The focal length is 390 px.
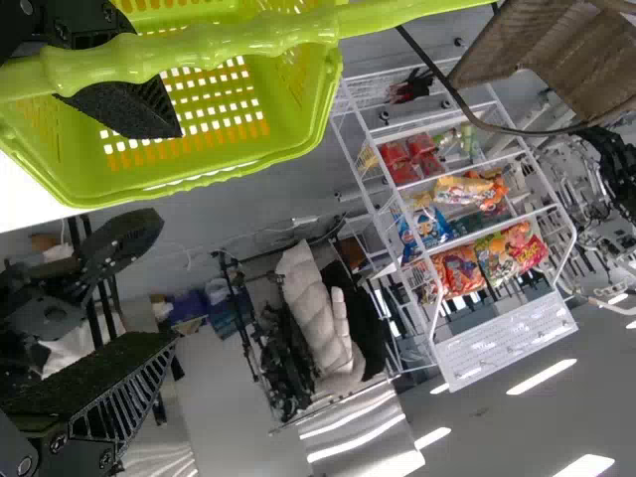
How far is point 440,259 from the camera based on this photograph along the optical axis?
1.689 m

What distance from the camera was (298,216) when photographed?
3.324m

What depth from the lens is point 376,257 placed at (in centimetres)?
393.7

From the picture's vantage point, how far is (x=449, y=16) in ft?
5.618

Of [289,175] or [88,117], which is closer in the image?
[88,117]

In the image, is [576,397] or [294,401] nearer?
[294,401]

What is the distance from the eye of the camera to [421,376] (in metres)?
8.532

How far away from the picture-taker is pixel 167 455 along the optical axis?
3.282 meters

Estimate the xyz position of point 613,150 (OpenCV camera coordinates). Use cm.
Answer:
(269.7, -76.7, 351.6)

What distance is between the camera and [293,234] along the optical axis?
365.2cm

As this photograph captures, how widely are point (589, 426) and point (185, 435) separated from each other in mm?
3935

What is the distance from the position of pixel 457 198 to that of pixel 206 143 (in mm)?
1482

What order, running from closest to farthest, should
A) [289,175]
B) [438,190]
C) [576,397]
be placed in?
[438,190] → [289,175] → [576,397]

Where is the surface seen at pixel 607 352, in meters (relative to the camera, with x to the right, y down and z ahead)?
(4.171, 1.691, 5.548)

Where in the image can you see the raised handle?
(238, 41)

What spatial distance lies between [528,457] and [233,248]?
3.566m

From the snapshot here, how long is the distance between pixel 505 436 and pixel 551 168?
10.108 ft

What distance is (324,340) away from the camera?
11.001ft
